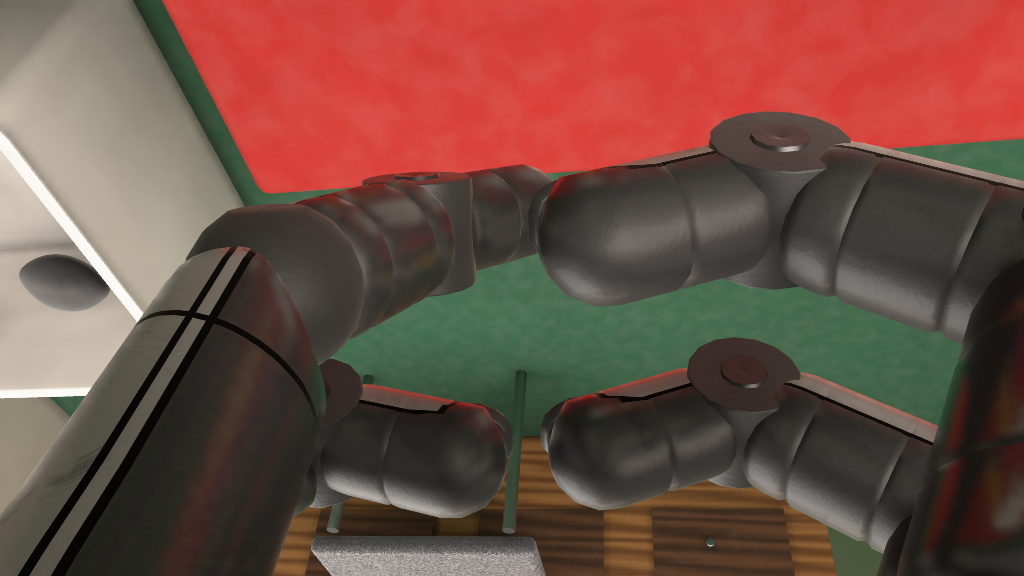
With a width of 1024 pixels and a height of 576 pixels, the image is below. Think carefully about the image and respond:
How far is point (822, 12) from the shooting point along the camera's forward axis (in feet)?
2.269

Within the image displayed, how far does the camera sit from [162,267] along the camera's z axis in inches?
64.41

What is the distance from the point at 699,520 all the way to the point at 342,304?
251.2 centimetres

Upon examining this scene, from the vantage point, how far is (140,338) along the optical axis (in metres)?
0.066

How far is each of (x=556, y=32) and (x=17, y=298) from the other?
1.850m

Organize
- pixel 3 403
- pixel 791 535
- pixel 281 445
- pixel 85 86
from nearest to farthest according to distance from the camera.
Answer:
pixel 281 445 → pixel 85 86 → pixel 791 535 → pixel 3 403

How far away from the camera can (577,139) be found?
0.814 m

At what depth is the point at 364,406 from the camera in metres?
0.112

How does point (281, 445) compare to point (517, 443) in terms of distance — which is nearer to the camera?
point (281, 445)

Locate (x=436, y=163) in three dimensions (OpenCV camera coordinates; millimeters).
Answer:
(-82, -135, 852)

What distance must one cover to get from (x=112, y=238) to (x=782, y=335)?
1710 millimetres

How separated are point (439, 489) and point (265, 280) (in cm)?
4.5

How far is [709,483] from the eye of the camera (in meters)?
2.505

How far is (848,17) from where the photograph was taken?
2.274 feet

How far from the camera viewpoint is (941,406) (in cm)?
242.1

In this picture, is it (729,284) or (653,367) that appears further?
(653,367)

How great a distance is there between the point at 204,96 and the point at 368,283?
1.844 metres

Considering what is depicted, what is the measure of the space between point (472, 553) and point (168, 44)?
145.5cm

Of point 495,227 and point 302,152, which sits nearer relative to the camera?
point 495,227

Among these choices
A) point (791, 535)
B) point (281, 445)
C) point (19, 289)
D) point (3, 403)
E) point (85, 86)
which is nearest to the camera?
point (281, 445)

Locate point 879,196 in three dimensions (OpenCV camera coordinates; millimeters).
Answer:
(38, -10, 82)

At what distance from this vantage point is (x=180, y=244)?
1704 millimetres

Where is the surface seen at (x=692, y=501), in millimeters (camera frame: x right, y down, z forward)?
(570, 674, 2473)
